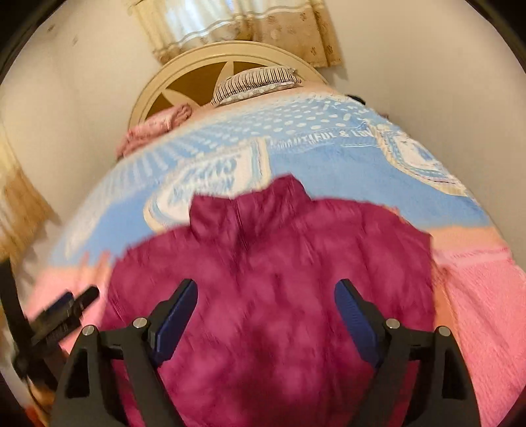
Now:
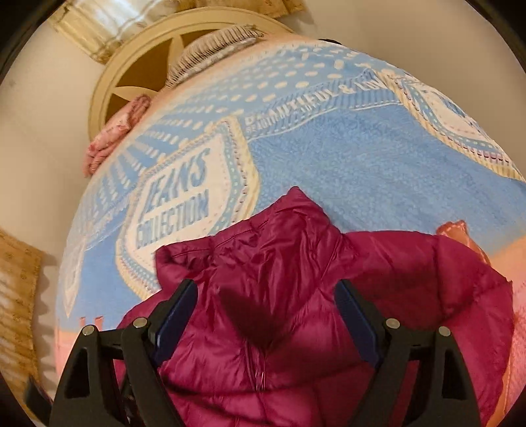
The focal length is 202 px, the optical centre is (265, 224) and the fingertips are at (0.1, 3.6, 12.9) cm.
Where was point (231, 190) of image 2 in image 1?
[251, 179]
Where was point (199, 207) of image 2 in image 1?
[226, 186]
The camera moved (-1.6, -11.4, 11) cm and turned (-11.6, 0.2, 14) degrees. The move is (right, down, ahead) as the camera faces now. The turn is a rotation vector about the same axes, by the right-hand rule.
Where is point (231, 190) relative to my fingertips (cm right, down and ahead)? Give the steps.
Match in image 1: (251, 179)
Lens distortion: small
With the camera's turn undone = (251, 179) rotated by (11.6, -0.2, -14) degrees = (233, 139)
Disparity in y = 139 - 190 = -51 px
Pixels from centre = 139 - 224 = -85 px
Depth = (focal length × move down - pixels from centre × move ahead) / disparity = (202 × (-11.4) - (-85) × 11) / (-51) = (-2302.8 - (-935)) / (-51) = -1367.8 / (-51) = 26.8 cm
Right of the camera = (x - centre x) × depth / focal length = (231 - 265) × 26.8 / 202 = -4.5 cm
Down from the camera = (y - centre y) × depth / focal length = (190 - 224) × 26.8 / 202 = -4.5 cm
Offset = (right, down, depth) - fingertips = (-4.5, -4.5, 26.8) - (0.1, 3.6, 12.9) = (-4.6, -8.1, 13.9) cm
If I closed now, would that point be between the fingertips? no
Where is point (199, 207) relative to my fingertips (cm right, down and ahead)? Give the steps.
Match in image 1: (226, 186)
Lens distortion: small
With the camera's turn undone = (226, 186) rotated by (11.6, -0.2, -14) degrees = (209, 153)
Disparity in y = 153 - 207 = -54 px
Pixels from centre = 153 - 224 = -71 px
Depth = (focal length × move down - pixels from centre × move ahead) / disparity = (202 × (-11.4) - (-71) × 11) / (-54) = (-2302.8 - (-781)) / (-54) = -1521.8 / (-54) = 28.2 cm
Right of the camera ≈ -9.5 cm
Down from the camera ≈ -2.6 cm
Offset = (right, down, depth) - fingertips = (-9.5, -2.6, 28.2) - (0.1, 3.6, 12.9) = (-9.6, -6.2, 15.3) cm
If I closed now, would that point be between the fingertips? no
